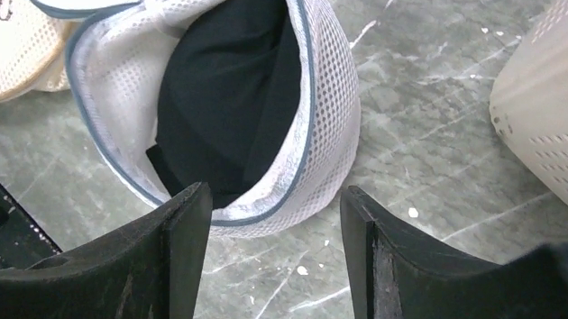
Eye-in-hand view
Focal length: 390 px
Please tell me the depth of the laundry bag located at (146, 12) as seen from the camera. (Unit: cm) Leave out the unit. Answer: 24.2
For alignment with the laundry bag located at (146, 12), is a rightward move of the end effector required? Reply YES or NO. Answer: NO
